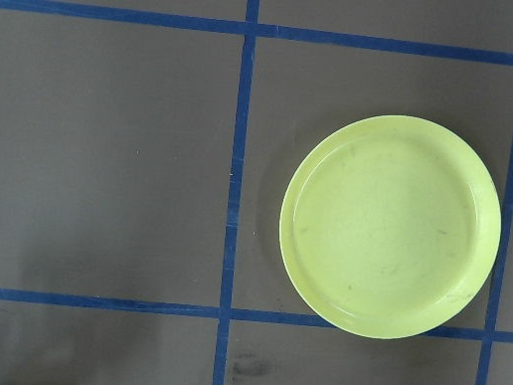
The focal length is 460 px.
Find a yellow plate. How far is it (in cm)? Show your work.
Location: (390, 231)
Edges: (389, 116), (389, 337)
Apparent size = 337 - 116 = 221 px
Physical size ~ 18.5 cm
Distance from the camera = focal length * physical size / apparent size = 460 * 18.5 / 221 = 38.5 cm
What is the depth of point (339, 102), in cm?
38.1
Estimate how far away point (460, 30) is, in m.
0.38
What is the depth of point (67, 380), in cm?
40.1
